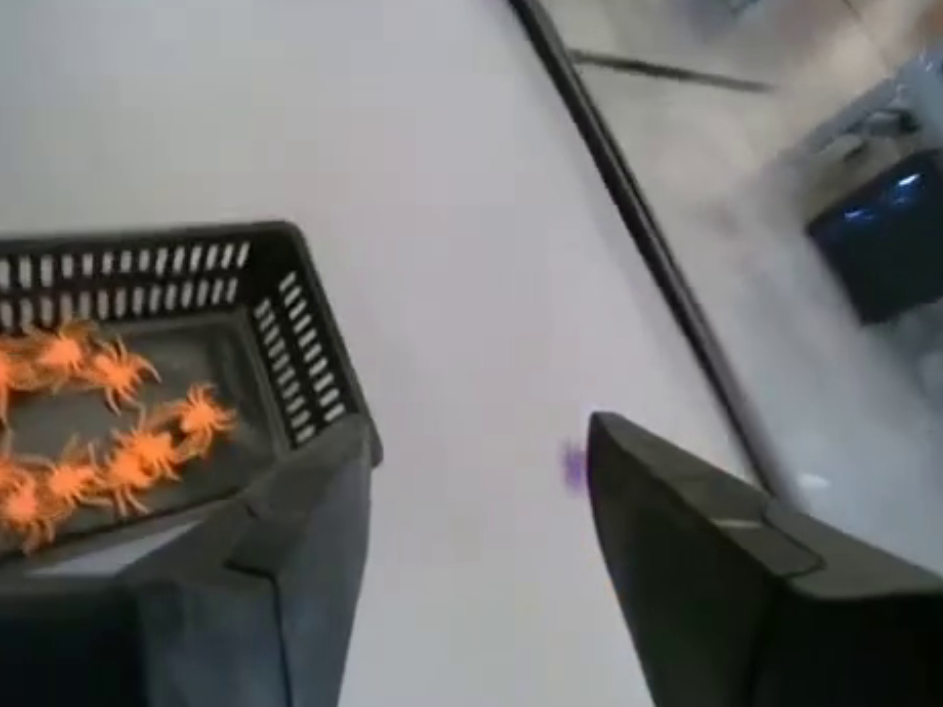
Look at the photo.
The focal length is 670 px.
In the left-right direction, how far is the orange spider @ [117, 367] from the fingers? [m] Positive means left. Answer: 0.129
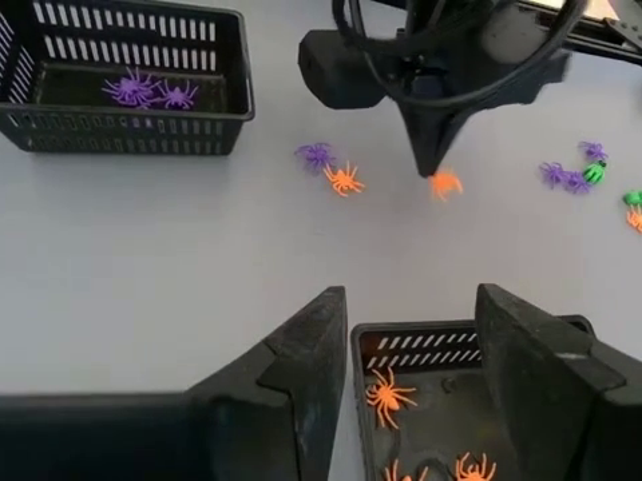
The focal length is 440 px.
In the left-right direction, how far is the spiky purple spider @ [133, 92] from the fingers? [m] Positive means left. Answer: 0.184
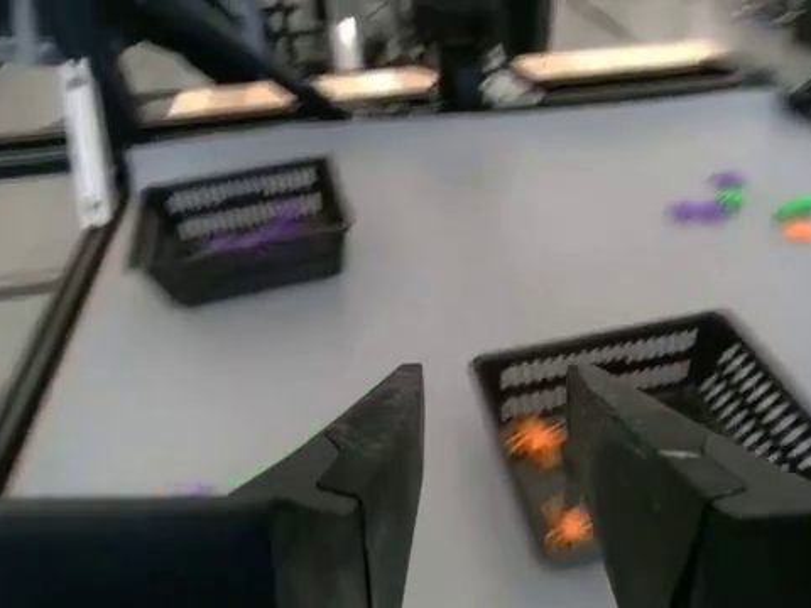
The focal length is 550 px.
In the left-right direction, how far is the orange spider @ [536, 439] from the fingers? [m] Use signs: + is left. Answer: -0.041
